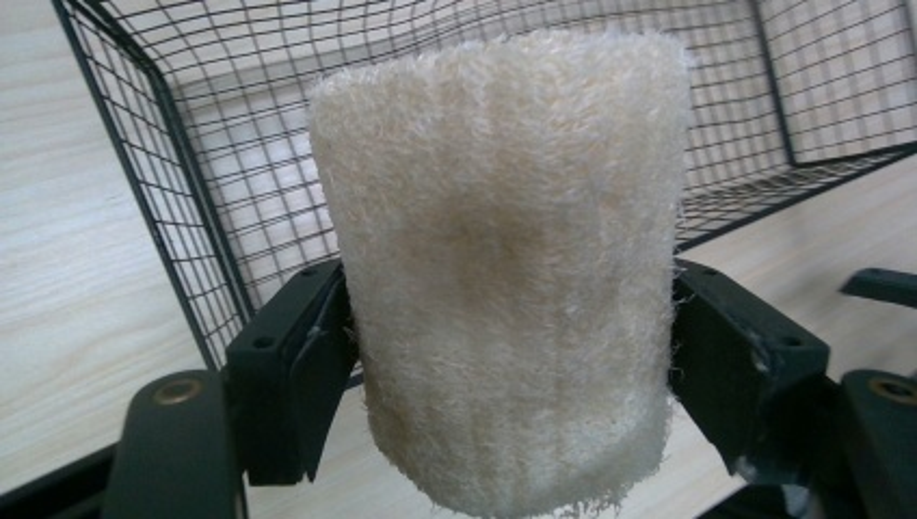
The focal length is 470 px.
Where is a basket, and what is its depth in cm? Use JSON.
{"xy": [202, 70], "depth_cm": 21.8}
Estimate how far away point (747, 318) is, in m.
0.072
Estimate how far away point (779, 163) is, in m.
0.326
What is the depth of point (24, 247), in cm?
20.1
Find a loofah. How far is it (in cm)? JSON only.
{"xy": [498, 145], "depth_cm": 5.9}
